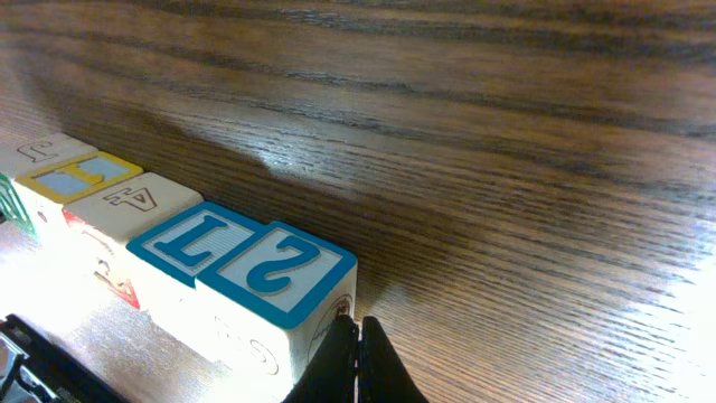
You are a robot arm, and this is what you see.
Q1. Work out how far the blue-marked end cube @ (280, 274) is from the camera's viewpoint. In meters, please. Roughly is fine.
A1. About 0.09 metres

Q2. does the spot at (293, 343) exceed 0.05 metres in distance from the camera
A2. Yes

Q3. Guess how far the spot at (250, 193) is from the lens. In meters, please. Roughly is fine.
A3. About 0.11 metres

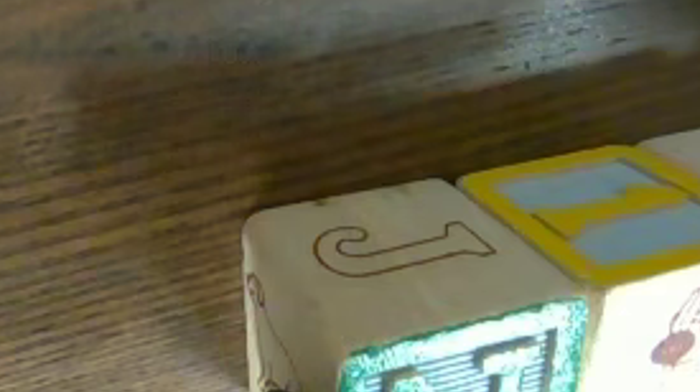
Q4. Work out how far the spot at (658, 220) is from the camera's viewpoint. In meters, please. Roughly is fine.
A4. About 0.11 metres

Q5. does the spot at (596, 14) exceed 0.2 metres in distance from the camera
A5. No

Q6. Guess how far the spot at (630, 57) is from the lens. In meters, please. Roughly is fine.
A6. About 0.12 metres

